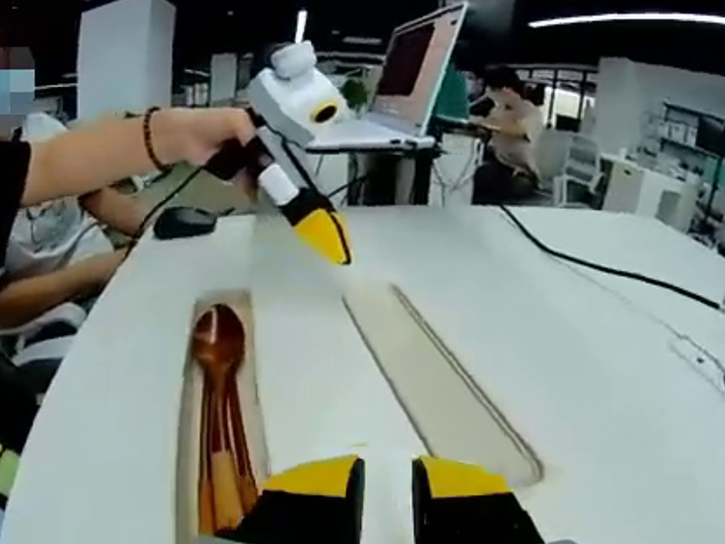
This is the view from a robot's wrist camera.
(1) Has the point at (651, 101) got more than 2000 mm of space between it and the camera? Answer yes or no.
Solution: yes
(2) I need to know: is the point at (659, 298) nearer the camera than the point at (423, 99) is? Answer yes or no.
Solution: yes
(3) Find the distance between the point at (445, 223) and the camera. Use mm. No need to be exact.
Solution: 559 mm
